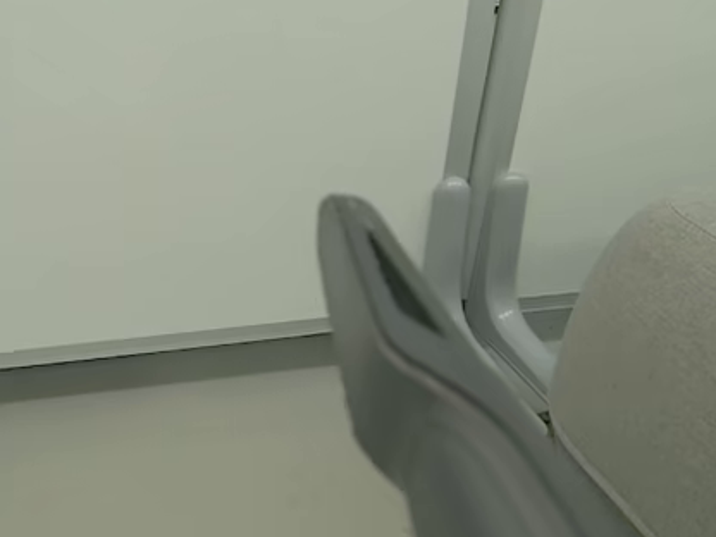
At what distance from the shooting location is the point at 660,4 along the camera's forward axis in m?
0.925

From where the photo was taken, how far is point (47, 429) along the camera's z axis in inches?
33.36

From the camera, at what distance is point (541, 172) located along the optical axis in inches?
38.28

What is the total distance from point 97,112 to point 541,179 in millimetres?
487

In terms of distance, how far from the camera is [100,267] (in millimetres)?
813

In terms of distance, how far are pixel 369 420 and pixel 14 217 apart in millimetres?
729

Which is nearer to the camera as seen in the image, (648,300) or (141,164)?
(648,300)

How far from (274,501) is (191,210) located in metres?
0.283

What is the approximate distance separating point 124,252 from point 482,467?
30.48 inches

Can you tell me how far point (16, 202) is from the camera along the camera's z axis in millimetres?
743

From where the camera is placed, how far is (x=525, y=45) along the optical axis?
0.887 metres

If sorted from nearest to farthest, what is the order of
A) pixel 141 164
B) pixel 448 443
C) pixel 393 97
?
pixel 448 443 → pixel 141 164 → pixel 393 97

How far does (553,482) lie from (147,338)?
2.733ft

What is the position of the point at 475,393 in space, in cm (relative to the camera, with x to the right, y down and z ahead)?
(1.0, 1.1, 8.4)

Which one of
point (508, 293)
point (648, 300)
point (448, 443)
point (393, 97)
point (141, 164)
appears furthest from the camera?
point (508, 293)

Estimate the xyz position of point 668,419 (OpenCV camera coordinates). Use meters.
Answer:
(0.206, 0.100, 0.667)

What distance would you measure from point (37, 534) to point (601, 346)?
495 mm

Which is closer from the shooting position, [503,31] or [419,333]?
[419,333]

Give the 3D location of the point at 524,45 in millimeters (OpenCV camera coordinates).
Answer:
(161, -222, 887)

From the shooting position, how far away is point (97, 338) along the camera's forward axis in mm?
852

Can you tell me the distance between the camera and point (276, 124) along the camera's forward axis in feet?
2.683

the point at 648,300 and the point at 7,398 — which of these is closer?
the point at 648,300

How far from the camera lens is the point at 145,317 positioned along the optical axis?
862 mm
